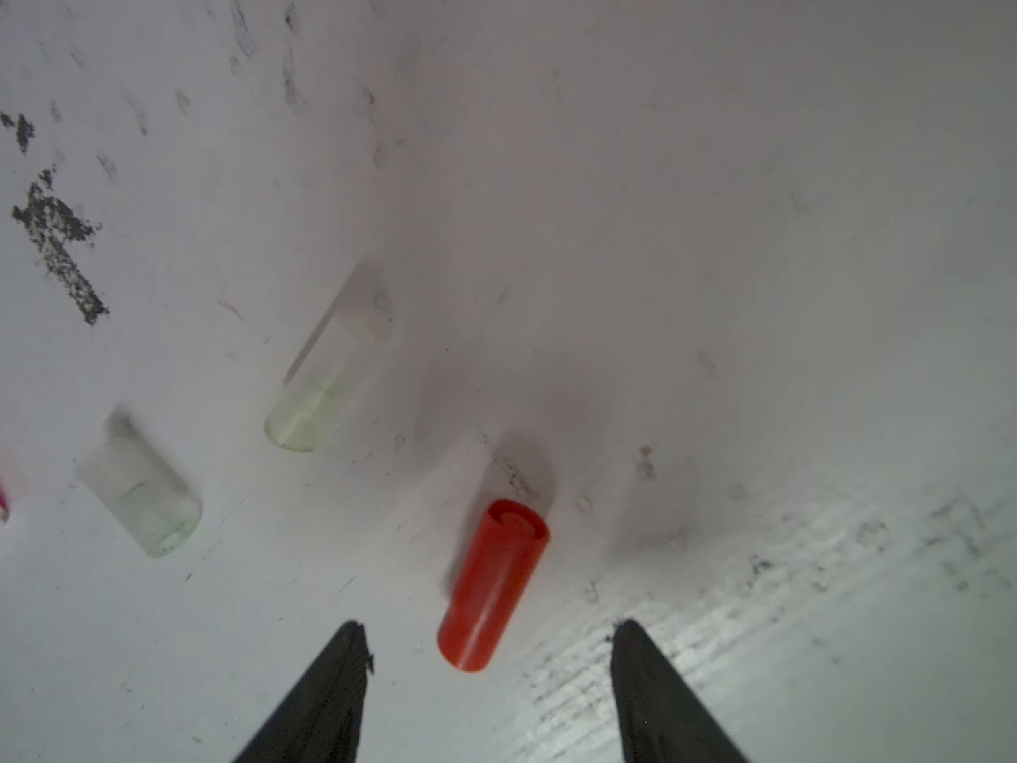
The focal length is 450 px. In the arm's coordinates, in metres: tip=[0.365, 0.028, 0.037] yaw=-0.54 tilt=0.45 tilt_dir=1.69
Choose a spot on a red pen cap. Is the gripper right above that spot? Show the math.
Red pen cap: pixel (513, 534)
Going straight down, the gripper lands at: (506, 595)
Gap right in the picture ≈ 0.002 m
Gap up in the picture ≈ 0.015 m
Picture right, in the arm's axes = (cos(yaw), sin(yaw)) = (cos(-0.54), sin(-0.54)) = (0.858, -0.514)
Picture up, in the arm's axes = (-sin(yaw), cos(yaw)) = (0.514, 0.858)
Move = gap right × picture right + gap up × picture up = 0.002 × (0.858, -0.514) + 0.015 × (0.514, 0.858) = (0.009, 0.012) m
Target = tip + move = (0.365, 0.028) + (0.009, 0.012) = (0.374, 0.040) m
Distance to move = √(0.009² + 0.012²) = 0.015 m
Lined up (within 0.02 m)? 0.015 < 0.02, so yes
